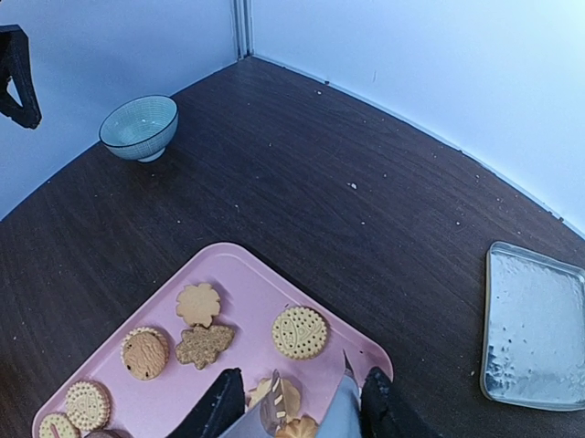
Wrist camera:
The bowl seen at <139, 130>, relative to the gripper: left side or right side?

left

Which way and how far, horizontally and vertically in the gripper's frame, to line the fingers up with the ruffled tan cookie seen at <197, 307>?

91 millimetres left and 93 millimetres down

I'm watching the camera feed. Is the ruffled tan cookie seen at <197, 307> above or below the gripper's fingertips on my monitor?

above

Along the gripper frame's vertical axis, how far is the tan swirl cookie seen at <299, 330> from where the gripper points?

107 millimetres down

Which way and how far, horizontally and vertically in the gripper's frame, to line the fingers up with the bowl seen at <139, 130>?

228 millimetres left and 43 millimetres up

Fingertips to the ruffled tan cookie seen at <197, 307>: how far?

~194 millimetres

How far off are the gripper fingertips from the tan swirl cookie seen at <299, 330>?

~170 millimetres

